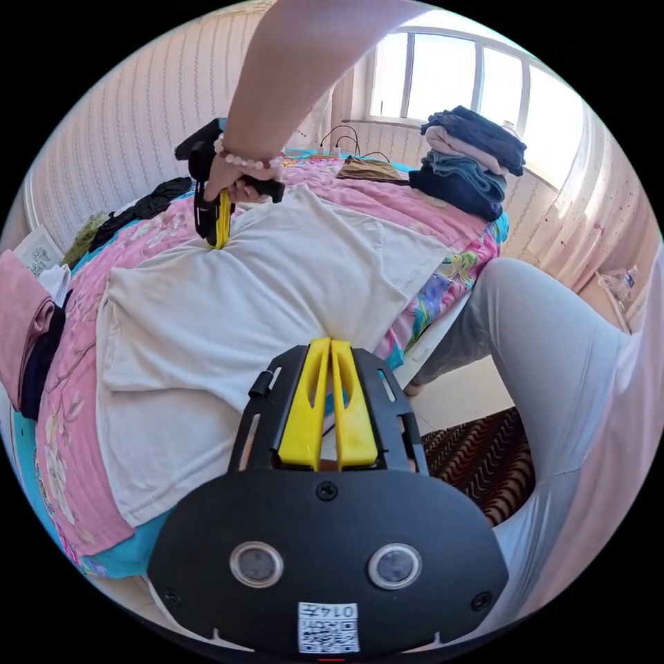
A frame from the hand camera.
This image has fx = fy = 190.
Operator: Compared with the point at [235, 191], is the point at [383, 211] farther from the camera? Yes or no?
Robot: Yes
Operator: please estimate depth for the point at [295, 286]
Measure in m.
Robot: Approximately 0.237 m
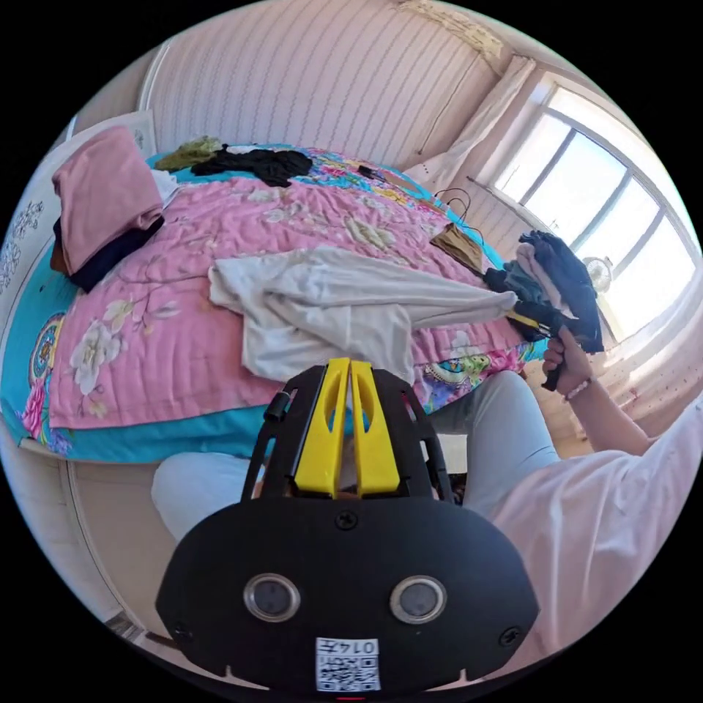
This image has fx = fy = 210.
Operator: Compared with the point at [240, 308], is the point at [510, 427] farther from the camera? Yes or no?
Robot: Yes
Operator: please estimate depth for the point at [255, 429]
Measure in m.
Robot: Approximately 0.301 m
